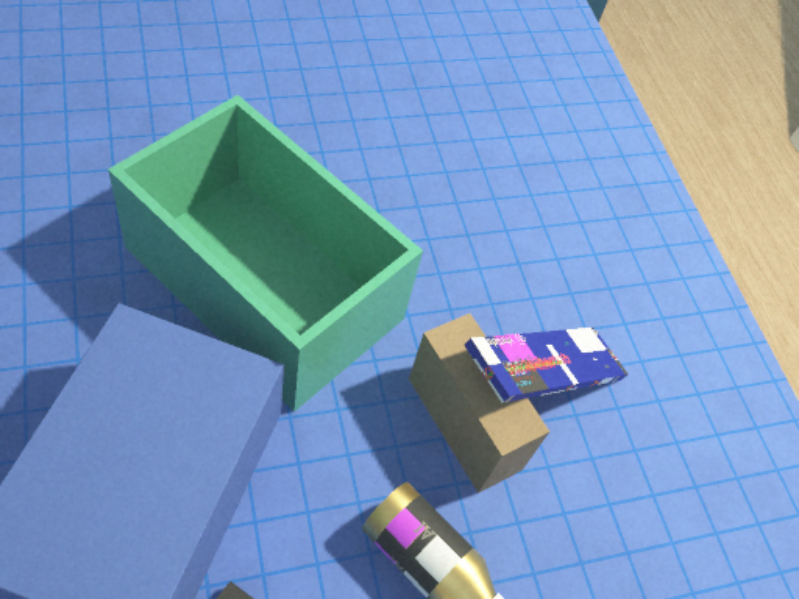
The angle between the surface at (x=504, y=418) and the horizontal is 0°.
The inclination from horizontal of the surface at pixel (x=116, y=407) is 0°.
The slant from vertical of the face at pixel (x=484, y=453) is 0°.
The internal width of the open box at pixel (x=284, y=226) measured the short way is 4.9 in.
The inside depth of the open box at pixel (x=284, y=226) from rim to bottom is 4.0 in.
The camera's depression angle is 56°.
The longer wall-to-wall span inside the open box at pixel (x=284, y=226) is 8.5 in.
